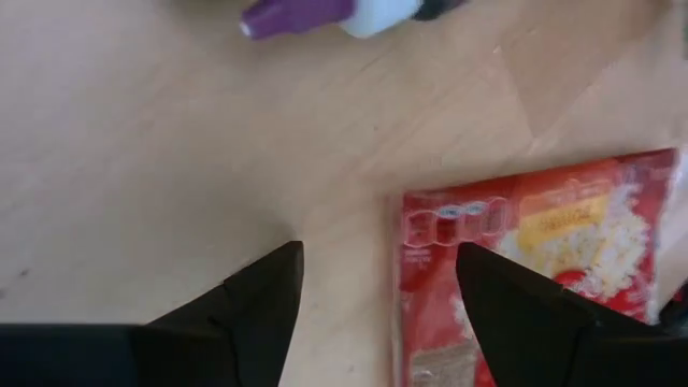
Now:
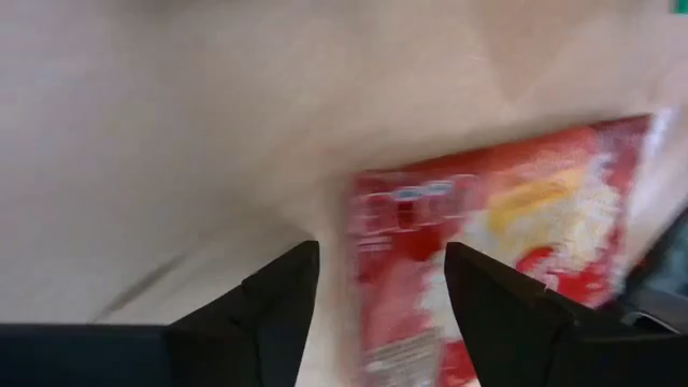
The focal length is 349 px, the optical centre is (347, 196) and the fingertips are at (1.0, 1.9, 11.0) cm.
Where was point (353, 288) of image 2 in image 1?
[397, 297]
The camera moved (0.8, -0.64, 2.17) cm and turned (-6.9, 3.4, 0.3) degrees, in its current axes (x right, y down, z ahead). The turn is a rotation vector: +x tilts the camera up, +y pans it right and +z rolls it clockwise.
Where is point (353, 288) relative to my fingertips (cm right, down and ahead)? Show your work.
Same point in image 1: (397, 297)
Lens distortion: small
Corrected for the turn = (397, 297) rotated by (6.9, -3.4, -0.3) degrees = (375, 252)
Disparity in y = 252 - 288 = -36 px
Pixels from centre = 252 - 196 = 56 px
Depth = (focal length * move down - pixels from centre * move ahead) / disparity = (349 * (-0.64) - 56 * 2.17) / (-36) = (-223.36 - 121.52) / (-36) = -344.88 / (-36) = 9.6 cm
Right of the camera = (x - centre x) * depth / focal length = (353 - 347) * 9.6 / 349 = 0.2 cm
Down from the camera = (y - centre y) * depth / focal length = (288 - 196) * 9.6 / 349 = 2.5 cm
From the fingertips = (right, down, depth) - fingertips = (0.2, 2.5, 9.6) - (1.0, 1.9, 11.0) = (-0.8, 0.6, -1.4) cm
If I closed now, would that point be between the fingertips? yes
